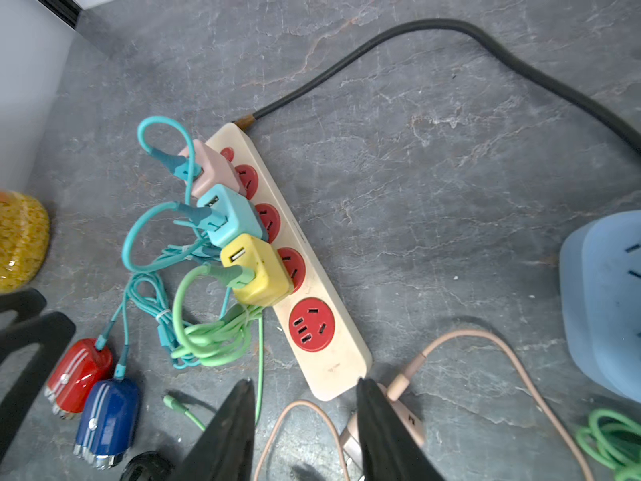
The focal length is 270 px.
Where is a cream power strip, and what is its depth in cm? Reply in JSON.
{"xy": [325, 339], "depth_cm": 19.8}
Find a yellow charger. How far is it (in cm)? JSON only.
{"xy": [250, 253], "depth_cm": 17.6}
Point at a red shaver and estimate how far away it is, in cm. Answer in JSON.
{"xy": [85, 366], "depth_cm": 28.3}
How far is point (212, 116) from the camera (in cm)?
32.3
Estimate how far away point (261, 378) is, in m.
0.240
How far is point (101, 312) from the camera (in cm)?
32.9
